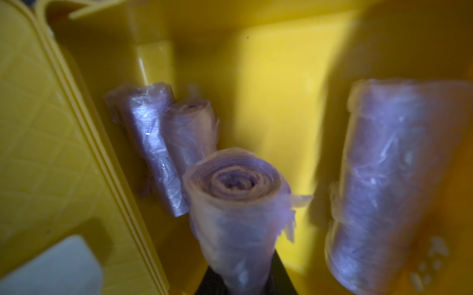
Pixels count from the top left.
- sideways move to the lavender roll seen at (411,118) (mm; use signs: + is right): 60
